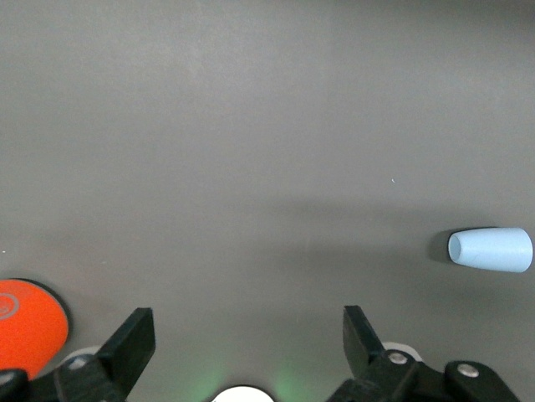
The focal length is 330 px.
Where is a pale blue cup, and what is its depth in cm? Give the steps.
Position in the image: (495, 249)
Opposite edges: (490, 229), (490, 269)
Apparent span = 269 - 229 = 40 px
Physical span ≈ 7.0 cm
Distance = focal length · physical span / apparent span = 330 · 7.0 / 40 = 57.8 cm
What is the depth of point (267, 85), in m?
0.527
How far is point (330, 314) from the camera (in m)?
0.638
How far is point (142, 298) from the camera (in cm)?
62.9
